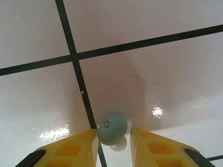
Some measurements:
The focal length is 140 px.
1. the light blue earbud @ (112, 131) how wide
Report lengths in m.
About 0.016 m
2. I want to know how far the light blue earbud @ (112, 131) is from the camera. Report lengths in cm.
About 8.3 cm
